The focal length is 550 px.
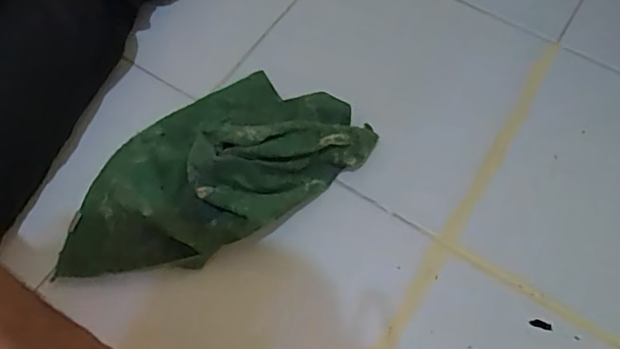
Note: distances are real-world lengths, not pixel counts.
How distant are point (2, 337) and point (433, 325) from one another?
0.34 meters

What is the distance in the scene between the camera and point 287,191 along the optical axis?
0.51m

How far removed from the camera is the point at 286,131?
511 millimetres

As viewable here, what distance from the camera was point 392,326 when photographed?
1.617 ft

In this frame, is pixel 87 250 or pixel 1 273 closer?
pixel 1 273

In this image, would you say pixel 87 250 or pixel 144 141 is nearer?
pixel 87 250

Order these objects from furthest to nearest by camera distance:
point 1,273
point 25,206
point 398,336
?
point 25,206, point 398,336, point 1,273

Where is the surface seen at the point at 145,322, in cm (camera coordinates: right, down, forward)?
(-14.8, 13.3, 49.1)

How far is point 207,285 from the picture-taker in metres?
0.51

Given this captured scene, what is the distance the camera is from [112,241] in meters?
0.51

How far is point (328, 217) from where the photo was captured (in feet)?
1.75

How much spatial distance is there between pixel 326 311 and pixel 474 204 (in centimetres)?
19.5

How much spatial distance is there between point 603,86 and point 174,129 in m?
0.46

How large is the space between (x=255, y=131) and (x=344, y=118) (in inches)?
4.17

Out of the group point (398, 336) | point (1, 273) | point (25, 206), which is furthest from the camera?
point (25, 206)

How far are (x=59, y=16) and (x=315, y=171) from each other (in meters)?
0.30

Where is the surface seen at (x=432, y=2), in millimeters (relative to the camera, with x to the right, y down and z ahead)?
(149, -208, 662)

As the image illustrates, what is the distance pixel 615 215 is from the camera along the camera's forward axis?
1.787 ft

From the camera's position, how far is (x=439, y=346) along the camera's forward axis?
0.48m

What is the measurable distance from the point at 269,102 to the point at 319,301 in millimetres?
217

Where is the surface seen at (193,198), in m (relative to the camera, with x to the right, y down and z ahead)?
(-0.111, 0.022, 0.519)

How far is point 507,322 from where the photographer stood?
1.611ft

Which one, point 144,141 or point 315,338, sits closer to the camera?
point 315,338
